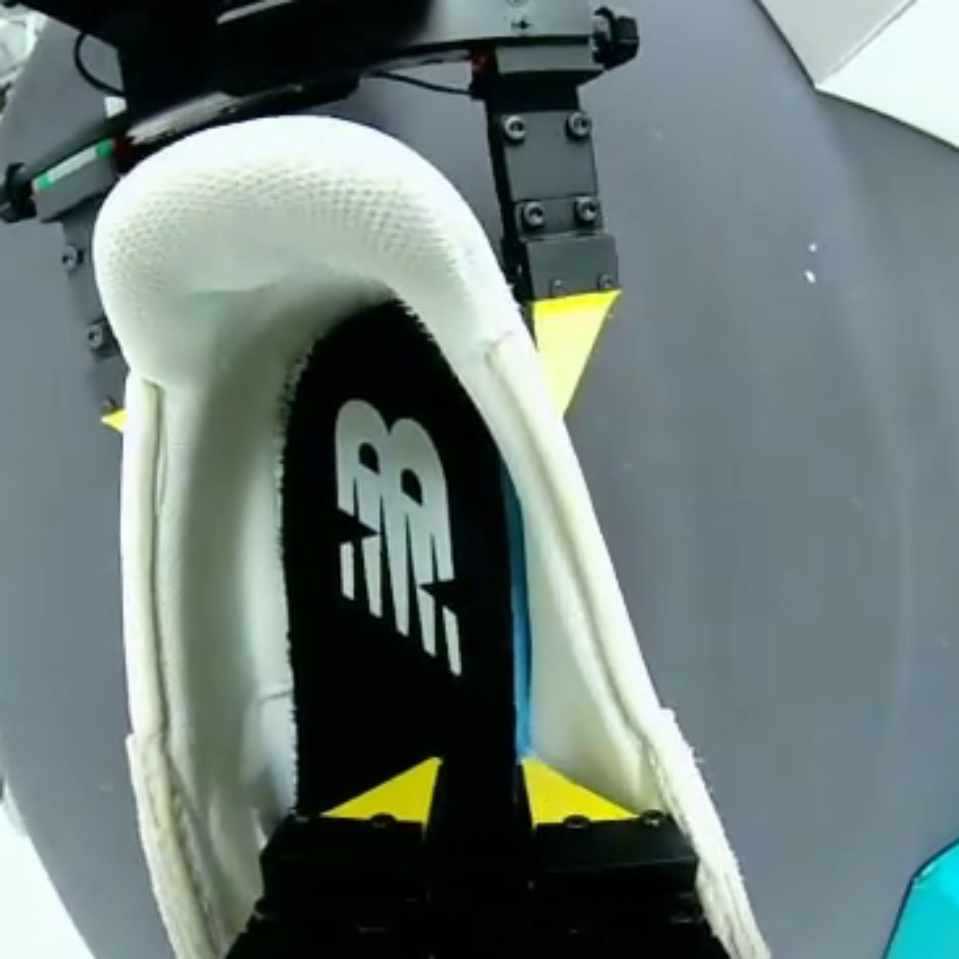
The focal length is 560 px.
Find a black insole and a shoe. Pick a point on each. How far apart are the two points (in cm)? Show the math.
Black insole: at (394, 517), depth ≈ 11.5 cm
Shoe: at (360, 603), depth ≈ 11.9 cm
Offset across the image ≈ 2.0 cm
Depth offset = 11.9 - 11.5 = 0.4 cm
Distance = √(offset across the image² + depth offset²) = √(2.0² + 0.4²) = 2.0 cm
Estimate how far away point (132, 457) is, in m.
0.073
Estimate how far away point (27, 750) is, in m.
0.154
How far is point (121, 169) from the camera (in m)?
0.076
